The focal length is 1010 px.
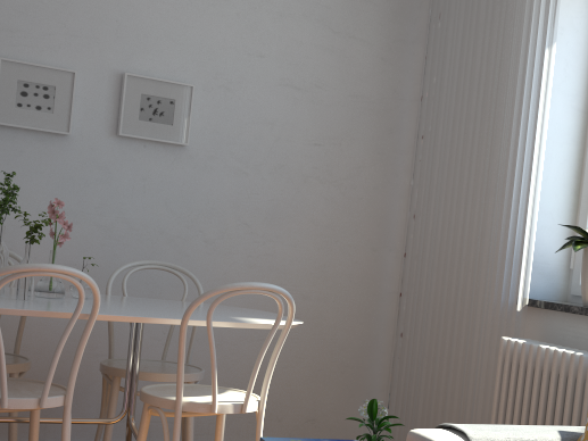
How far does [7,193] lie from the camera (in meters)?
3.51

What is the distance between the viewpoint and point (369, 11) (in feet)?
16.5

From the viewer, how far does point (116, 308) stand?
343 cm

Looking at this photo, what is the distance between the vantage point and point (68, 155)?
4499 millimetres

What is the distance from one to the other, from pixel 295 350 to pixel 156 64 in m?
1.48

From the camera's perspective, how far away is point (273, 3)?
4841 mm

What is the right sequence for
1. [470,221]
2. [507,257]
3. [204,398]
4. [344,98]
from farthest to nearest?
[344,98], [470,221], [507,257], [204,398]

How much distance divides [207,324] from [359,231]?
1.98m

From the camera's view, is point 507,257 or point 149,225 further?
point 149,225

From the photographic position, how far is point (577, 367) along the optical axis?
135 inches

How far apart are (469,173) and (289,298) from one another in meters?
1.50

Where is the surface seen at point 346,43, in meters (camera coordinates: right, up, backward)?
(0.26, 0.86, -4.99)

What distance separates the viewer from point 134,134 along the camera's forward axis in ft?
15.0

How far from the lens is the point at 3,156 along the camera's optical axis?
4.40 meters

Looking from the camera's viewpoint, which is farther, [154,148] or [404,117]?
[404,117]

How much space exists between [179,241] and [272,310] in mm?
563

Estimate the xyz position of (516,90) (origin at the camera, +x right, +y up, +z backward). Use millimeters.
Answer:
(926, 542, -4176)

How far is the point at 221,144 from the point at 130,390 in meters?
1.49

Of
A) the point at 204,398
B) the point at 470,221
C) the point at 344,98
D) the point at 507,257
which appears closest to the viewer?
the point at 204,398

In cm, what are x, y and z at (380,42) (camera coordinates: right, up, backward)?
(43, 88, -505)

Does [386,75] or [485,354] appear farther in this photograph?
[386,75]

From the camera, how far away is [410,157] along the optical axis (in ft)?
16.8

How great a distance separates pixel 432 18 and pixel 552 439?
278cm
